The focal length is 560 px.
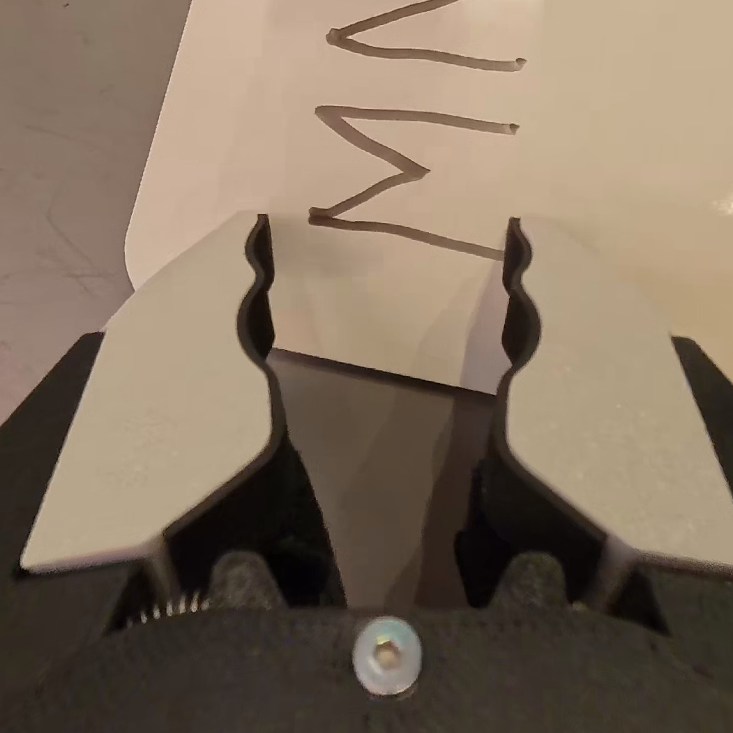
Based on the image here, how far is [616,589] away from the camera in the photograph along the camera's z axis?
6.7cm

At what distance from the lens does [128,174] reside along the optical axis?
0.471ft

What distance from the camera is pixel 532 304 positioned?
0.095 metres

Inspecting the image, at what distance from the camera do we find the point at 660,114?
0.136 m

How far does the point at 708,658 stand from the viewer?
0.186 ft

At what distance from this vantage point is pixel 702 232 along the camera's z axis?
0.137 metres

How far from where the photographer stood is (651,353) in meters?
0.086

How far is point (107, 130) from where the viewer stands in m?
0.143

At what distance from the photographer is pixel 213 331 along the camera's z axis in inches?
3.61
